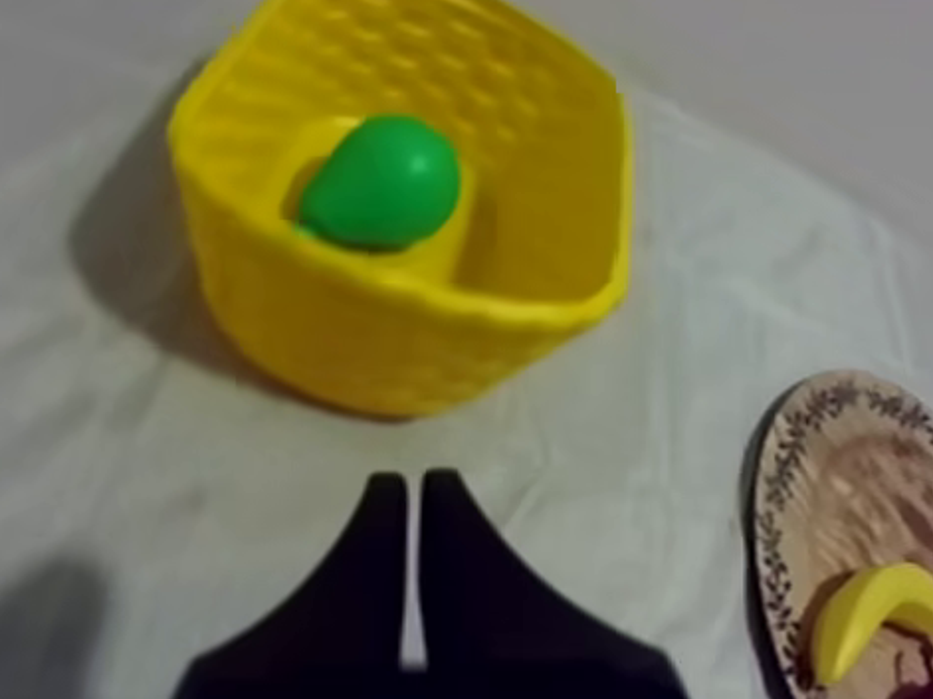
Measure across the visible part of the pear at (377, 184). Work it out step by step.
True span ≈ 6.8 cm
Endpoints: (336, 150), (435, 232)
Span in pixels = √((435 - 336)² + (232 - 150)²) = 129 px
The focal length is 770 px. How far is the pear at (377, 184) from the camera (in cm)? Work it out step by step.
Depth = focal length · true span / span in pixels = 770 · 6.8 / 129 = 40.6 cm
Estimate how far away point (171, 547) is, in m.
0.294
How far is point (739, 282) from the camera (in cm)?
51.6
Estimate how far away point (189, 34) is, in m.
0.472
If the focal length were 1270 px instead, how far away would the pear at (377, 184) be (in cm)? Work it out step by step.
Depth = focal length · true span / span in pixels = 1270 · 6.8 / 129 = 66.9 cm
